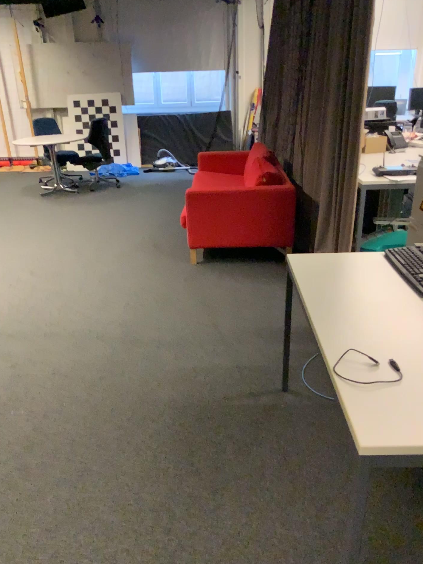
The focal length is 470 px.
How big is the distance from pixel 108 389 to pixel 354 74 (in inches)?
90.3

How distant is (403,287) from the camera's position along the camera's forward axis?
5.79ft

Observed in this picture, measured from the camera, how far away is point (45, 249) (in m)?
4.44

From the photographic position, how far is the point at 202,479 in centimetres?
188

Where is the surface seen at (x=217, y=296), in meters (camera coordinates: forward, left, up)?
(3.41, -0.05, -0.10)

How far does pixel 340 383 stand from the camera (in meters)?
1.23

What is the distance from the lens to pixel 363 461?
1070mm

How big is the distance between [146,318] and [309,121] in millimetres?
2027

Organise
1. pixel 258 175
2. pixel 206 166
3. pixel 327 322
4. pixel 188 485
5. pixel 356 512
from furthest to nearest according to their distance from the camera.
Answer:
pixel 206 166
pixel 258 175
pixel 188 485
pixel 327 322
pixel 356 512

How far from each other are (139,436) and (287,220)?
2342mm

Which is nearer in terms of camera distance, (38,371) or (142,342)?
(38,371)

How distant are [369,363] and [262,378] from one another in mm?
1213

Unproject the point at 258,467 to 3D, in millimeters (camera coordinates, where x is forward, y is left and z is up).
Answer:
(1920, -188, -751)

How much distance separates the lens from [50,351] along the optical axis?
2.77 metres

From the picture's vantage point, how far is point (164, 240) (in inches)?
183

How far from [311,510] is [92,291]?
2.33 meters

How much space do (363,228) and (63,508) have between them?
3252mm

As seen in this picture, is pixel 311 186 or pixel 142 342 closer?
pixel 142 342

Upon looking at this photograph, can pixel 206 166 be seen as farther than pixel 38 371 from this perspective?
Yes

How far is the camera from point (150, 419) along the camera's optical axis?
87.2 inches

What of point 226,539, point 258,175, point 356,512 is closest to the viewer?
point 356,512

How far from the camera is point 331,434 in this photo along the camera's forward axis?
208 cm

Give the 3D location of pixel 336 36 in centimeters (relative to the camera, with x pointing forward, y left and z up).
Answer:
(334, -88, 174)
